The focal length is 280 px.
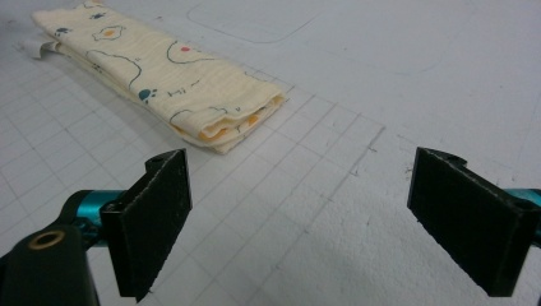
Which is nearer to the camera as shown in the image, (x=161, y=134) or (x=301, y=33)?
(x=161, y=134)

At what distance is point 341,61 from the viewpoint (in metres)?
0.24

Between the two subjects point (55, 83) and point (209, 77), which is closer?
point (209, 77)

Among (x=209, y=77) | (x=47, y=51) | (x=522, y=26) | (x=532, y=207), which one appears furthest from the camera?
(x=47, y=51)

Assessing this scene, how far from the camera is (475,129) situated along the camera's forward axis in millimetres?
180

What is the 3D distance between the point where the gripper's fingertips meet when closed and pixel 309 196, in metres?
0.05

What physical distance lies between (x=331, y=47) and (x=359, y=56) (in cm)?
2.8

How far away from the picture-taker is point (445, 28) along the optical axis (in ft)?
0.86

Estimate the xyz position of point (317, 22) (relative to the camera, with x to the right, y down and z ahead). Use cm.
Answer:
(4.9, -13.7, 29.0)

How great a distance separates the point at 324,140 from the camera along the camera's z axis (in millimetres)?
185

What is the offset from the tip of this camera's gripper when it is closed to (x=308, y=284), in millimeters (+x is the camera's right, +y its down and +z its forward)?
(9, 55, 16)

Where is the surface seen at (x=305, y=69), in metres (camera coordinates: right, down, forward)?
(0.030, -0.071, 0.238)

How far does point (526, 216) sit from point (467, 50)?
0.23m

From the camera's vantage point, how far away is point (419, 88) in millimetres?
210

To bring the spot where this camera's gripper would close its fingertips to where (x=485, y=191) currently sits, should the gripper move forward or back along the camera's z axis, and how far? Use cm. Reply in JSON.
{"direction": "back", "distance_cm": 4.4}

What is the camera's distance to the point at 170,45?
24.2cm

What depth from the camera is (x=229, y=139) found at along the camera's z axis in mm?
179

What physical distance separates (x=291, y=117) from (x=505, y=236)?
150 mm

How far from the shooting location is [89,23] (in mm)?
285

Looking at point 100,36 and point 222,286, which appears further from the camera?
point 100,36

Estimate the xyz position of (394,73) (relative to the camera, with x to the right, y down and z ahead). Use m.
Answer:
(0.101, -0.065, 0.225)

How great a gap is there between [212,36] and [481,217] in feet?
0.93

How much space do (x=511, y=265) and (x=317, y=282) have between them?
0.08 meters

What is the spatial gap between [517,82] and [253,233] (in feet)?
0.73

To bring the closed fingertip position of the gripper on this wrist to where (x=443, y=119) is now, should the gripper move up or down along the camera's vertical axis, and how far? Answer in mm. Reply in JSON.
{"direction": "up", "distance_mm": 29}

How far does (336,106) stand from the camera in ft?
0.67

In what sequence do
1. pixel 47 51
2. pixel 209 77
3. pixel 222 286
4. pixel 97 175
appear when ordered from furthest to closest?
pixel 47 51
pixel 209 77
pixel 97 175
pixel 222 286
